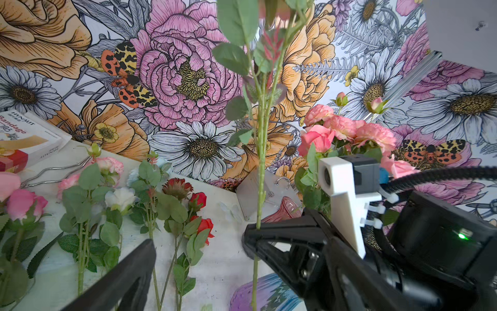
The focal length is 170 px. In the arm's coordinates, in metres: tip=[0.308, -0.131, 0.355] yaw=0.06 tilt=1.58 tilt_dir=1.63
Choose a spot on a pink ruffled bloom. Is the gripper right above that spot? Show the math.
Pink ruffled bloom: at (320, 136)
Going straight down, the gripper lands: below the picture
Offset right in the picture ~ 0.158 m
Offset up in the picture ~ 0.278 m
Picture right, in the arm's axes = (cos(yaw), sin(yaw)) = (cos(0.06), sin(0.06)) = (0.998, 0.060)
Picture up, in the arm's axes = (-sin(yaw), cos(yaw)) = (-0.060, 0.998)
Move = offset right * picture right + offset up * picture up = 0.158 * (0.998, 0.060) + 0.278 * (-0.060, 0.998) = (0.141, 0.287) m
Target = tip + move = (0.308, -0.131) + (0.141, 0.287) = (0.449, 0.156) m
Distance to move = sqrt(0.141**2 + 0.287**2) = 0.320 m
Lined up (within 0.02 m)? 0.320 >= 0.02, so no
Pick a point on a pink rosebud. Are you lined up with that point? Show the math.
Pink rosebud: at (399, 169)
Going straight down, the gripper lands: below the picture
Offset right in the picture ~ 0.243 m
Offset up in the picture ~ 0.182 m
Picture right, in the arm's axes = (cos(yaw), sin(yaw)) = (cos(0.06), sin(0.06)) = (0.998, 0.060)
Picture up, in the arm's axes = (-sin(yaw), cos(yaw)) = (-0.060, 0.998)
Move = offset right * picture right + offset up * picture up = 0.243 * (0.998, 0.060) + 0.182 * (-0.060, 0.998) = (0.232, 0.196) m
Target = tip + move = (0.308, -0.131) + (0.232, 0.196) = (0.540, 0.065) m
Distance to move = sqrt(0.232**2 + 0.196**2) = 0.304 m
Lined up (within 0.02 m)? 0.304 >= 0.02, so no
